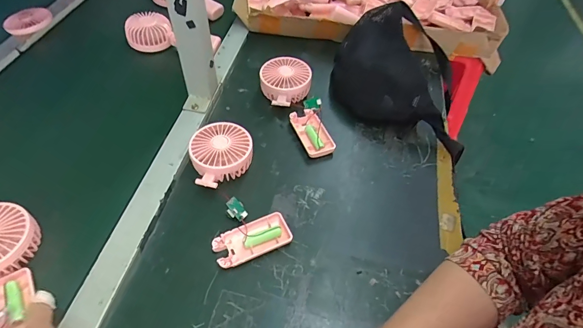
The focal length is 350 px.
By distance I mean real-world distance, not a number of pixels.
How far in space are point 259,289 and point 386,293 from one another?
0.489 feet

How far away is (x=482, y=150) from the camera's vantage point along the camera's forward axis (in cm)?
175.1

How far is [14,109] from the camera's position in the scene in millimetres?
529

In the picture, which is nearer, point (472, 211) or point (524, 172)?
point (472, 211)

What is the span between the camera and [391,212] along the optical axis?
0.482 meters

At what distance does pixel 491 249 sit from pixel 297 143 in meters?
0.302

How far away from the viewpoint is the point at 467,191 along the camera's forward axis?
1484 mm

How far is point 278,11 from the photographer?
754mm

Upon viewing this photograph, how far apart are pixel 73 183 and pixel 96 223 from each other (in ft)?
0.224

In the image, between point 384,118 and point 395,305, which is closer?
point 395,305

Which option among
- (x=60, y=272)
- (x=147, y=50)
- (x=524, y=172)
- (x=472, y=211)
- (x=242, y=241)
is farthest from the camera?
(x=524, y=172)

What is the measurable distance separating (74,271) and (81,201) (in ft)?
0.336

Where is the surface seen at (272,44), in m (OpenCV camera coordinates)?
(-0.041, -0.252, 0.731)

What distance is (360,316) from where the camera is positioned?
38.8 cm

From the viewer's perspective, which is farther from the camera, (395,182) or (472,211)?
(472,211)

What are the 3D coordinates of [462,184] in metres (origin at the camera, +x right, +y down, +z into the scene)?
(0.739, 0.090, 1.496)

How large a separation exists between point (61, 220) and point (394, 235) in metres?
0.483

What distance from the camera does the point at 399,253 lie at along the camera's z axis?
0.443 meters

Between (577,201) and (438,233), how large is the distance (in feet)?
0.604

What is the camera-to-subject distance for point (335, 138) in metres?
0.560

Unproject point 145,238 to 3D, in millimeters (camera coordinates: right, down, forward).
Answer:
(-184, 94, 436)

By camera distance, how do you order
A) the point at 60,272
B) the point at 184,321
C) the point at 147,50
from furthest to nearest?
the point at 147,50, the point at 60,272, the point at 184,321

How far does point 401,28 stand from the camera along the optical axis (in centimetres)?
67.8
